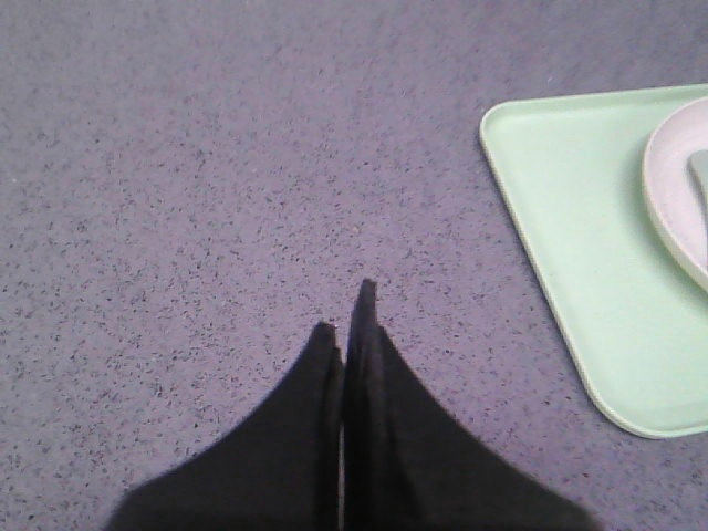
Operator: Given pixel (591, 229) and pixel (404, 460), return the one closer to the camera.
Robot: Pixel (404, 460).
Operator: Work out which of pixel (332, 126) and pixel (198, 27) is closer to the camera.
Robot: Pixel (332, 126).
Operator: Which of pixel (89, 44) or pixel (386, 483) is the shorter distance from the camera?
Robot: Pixel (386, 483).
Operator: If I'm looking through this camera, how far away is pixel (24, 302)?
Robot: 13.1 in.
